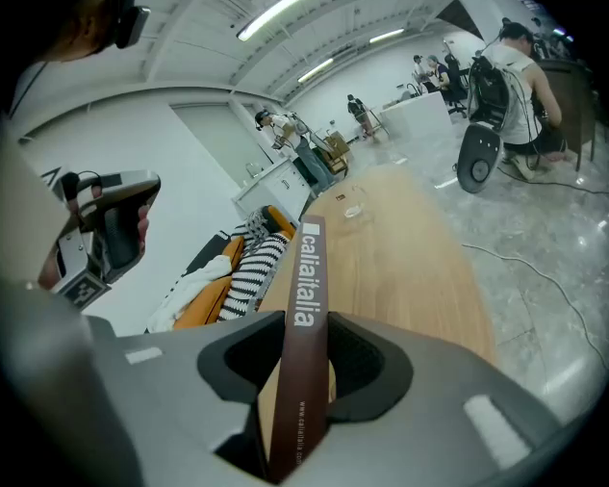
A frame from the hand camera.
From the lens, the point at x=379, y=292 is about 0.227 m away.
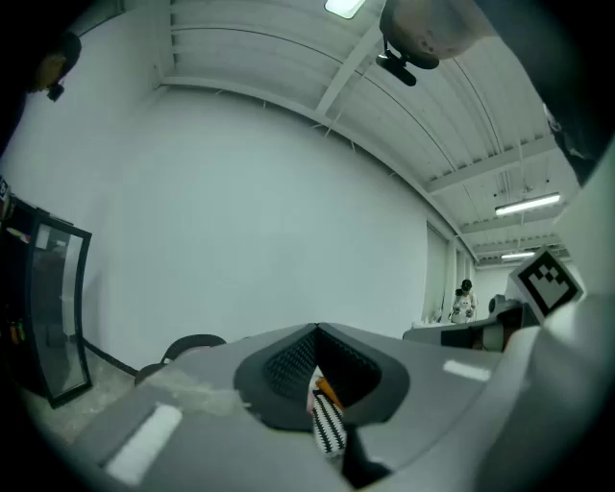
From the lens, the point at x=281, y=200 is about 1.050 m away.
